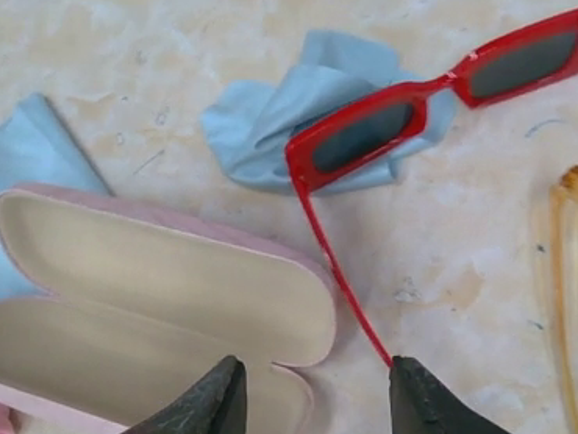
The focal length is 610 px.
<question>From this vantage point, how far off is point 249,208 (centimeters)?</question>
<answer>Depth: 29.9 centimeters.</answer>
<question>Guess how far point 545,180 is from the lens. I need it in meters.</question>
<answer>Approximately 0.270 meters.</answer>
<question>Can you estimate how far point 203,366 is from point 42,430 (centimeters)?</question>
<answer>Somewhere around 8.4 centimeters.</answer>
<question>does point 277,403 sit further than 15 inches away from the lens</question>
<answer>Nope</answer>
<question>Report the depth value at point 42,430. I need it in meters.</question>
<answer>Estimated at 0.286 meters.</answer>
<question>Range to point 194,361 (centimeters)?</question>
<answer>That's 28.0 centimeters.</answer>
